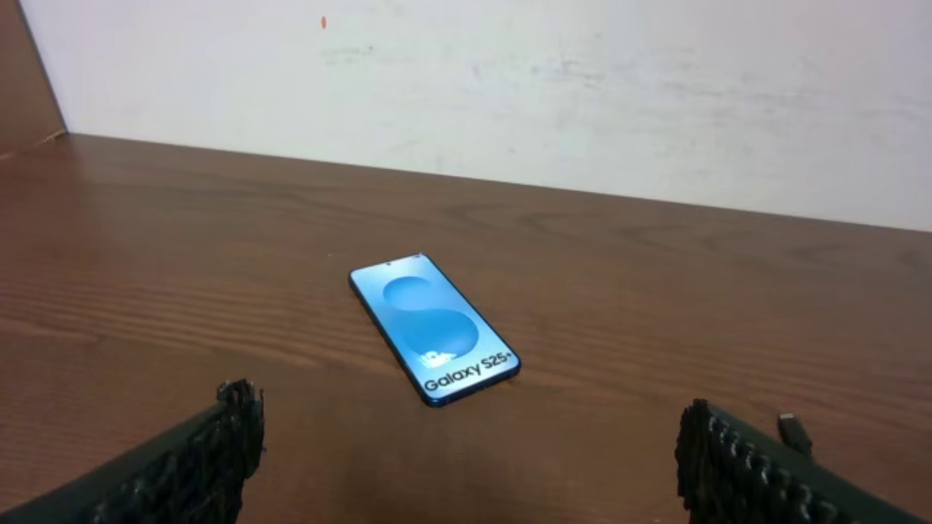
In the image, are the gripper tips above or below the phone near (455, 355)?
below
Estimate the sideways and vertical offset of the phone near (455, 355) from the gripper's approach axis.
0.010 metres to the left and 0.132 metres down
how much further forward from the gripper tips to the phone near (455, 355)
0.198 metres
